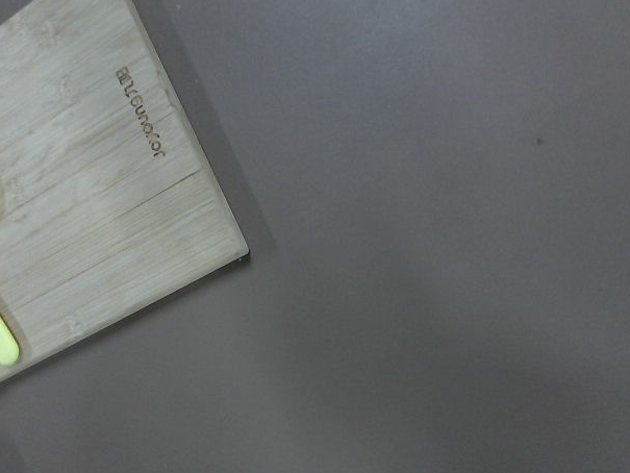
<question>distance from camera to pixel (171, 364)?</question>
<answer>361 millimeters</answer>
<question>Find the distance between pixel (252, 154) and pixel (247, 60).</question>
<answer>66 millimeters</answer>
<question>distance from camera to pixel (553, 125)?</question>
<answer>293 millimeters</answer>
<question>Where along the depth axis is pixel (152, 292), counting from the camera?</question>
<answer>344 millimeters</answer>
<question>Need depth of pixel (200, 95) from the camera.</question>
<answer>347 millimeters</answer>
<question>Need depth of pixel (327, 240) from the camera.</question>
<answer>329 millimeters</answer>
